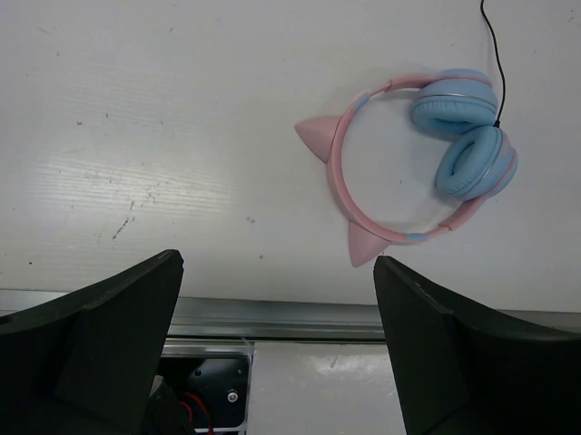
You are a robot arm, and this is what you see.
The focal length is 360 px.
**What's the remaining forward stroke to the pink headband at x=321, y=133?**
Around 240 mm forward.

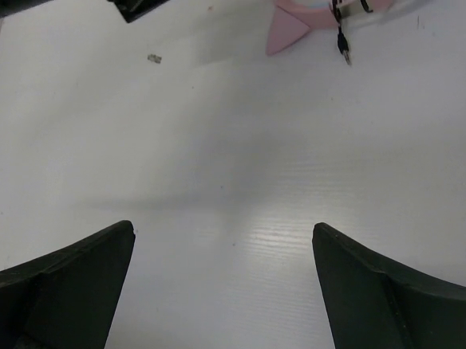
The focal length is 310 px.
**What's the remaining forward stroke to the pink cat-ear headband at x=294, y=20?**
Around 263 mm forward.

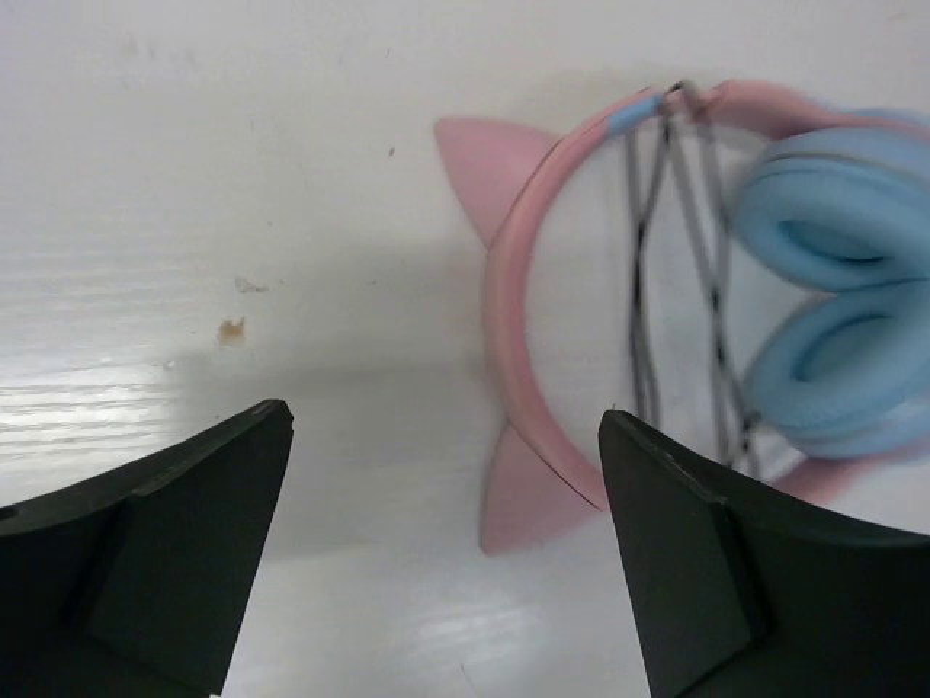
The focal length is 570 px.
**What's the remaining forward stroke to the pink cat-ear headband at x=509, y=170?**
Around 122 mm forward.

